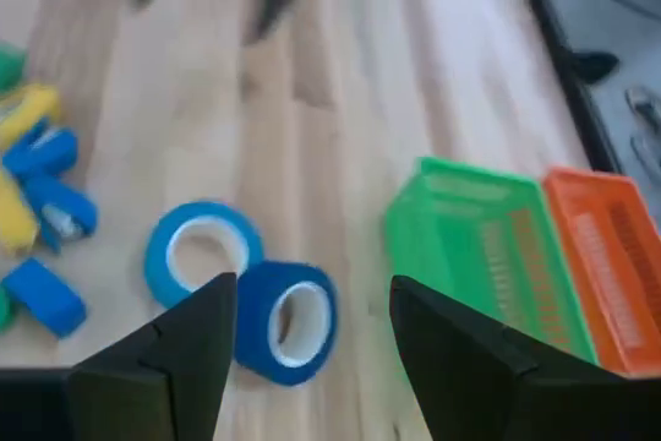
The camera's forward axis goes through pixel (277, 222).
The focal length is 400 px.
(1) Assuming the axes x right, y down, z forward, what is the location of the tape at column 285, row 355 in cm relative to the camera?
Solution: (0.4, 7.0, 20.9)
